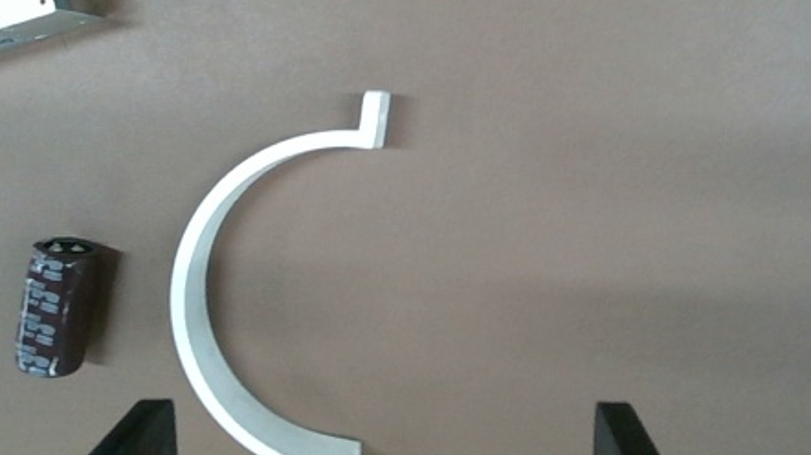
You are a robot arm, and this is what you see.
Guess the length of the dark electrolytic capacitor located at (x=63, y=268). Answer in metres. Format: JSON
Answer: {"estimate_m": 0.066}
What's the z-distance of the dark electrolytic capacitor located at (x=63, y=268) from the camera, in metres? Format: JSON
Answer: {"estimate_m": 0.328}
